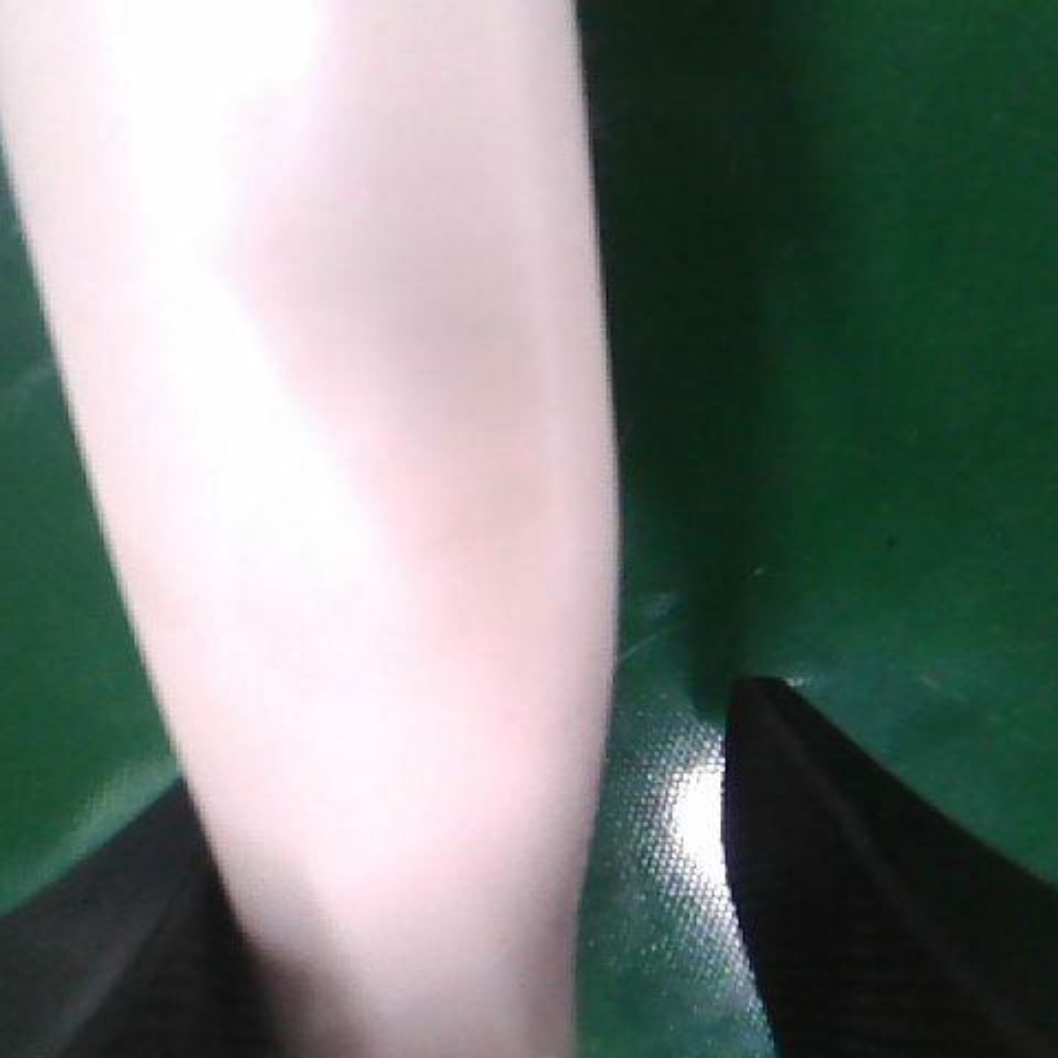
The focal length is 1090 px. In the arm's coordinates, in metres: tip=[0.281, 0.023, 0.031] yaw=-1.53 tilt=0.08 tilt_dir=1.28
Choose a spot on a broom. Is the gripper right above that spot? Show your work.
Broom: pixel (360, 486)
Where the gripper would land: (510, 764)
Offset right in the picture ≈ -0.009 m
Offset up in the picture ≈ 0.044 m
Picture right, in the arm's axes = (cos(yaw), sin(yaw)) = (cos(-1.53), sin(-1.53)) = (0.041, -0.999)
Picture up, in the arm's axes = (-sin(yaw), cos(yaw)) = (0.999, 0.041)
Move = offset right * picture right + offset up * picture up = -0.009 * (0.041, -0.999) + 0.044 * (0.999, 0.041) = (0.044, 0.011) m
Target = tip + move = (0.281, 0.023) + (0.044, 0.011) = (0.325, 0.034) m
Length of the move = sqrt(0.044^2 + 0.011^2) = 0.045 m
Lined up (within 0.02 m)? 0.045 >= 0.02, so no
